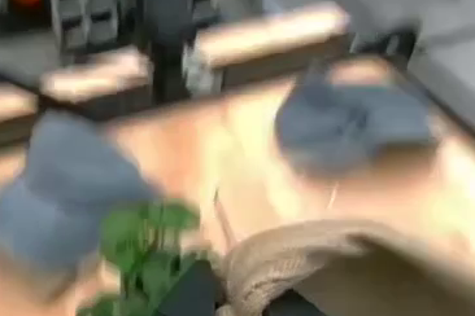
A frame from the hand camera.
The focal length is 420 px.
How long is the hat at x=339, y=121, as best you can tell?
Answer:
approx. 22.0 cm
